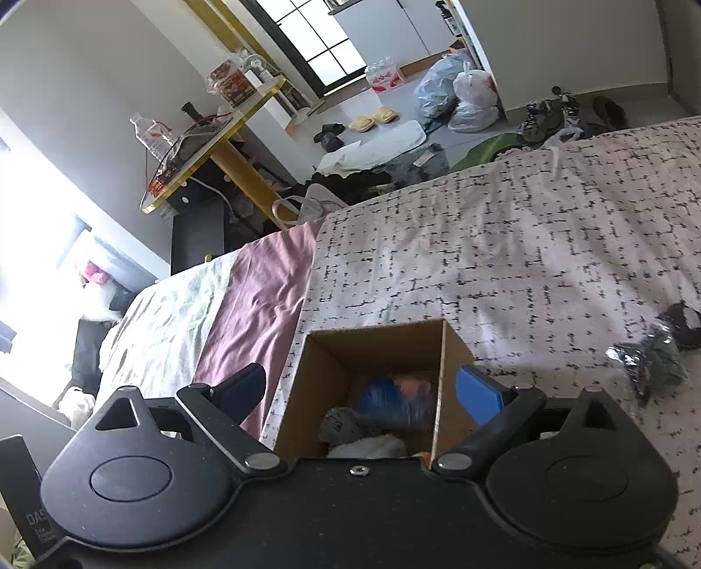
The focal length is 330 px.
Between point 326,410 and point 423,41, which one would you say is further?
point 423,41

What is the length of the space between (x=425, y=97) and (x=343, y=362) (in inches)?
56.97

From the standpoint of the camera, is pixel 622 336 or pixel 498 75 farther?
pixel 498 75

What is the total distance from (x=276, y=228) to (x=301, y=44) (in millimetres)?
2154

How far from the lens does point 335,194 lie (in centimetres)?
127.5

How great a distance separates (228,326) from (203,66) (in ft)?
4.417

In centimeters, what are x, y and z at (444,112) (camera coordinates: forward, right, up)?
(135.1, 40.2, 83.4)

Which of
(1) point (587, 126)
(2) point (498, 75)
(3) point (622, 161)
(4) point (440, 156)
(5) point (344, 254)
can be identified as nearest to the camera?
(3) point (622, 161)

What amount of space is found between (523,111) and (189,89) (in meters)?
1.511

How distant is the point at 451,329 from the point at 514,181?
0.291 m

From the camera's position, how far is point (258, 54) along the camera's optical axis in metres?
2.352

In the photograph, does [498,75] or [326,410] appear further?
[498,75]

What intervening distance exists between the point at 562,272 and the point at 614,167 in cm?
20.0

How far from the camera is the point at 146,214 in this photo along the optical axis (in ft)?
4.273

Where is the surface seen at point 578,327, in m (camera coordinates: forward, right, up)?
(0.276, 0.222, -0.040)

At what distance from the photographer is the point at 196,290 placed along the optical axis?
79.1cm

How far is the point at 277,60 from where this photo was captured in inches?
96.49

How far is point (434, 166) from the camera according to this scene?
4.238 feet

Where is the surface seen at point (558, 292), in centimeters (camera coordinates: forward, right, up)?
(30.8, 21.5, -0.4)

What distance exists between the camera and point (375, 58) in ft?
6.635

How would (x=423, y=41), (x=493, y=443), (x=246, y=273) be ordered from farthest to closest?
(x=423, y=41) > (x=246, y=273) > (x=493, y=443)

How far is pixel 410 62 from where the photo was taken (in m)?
2.008

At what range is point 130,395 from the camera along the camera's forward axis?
0.073 m
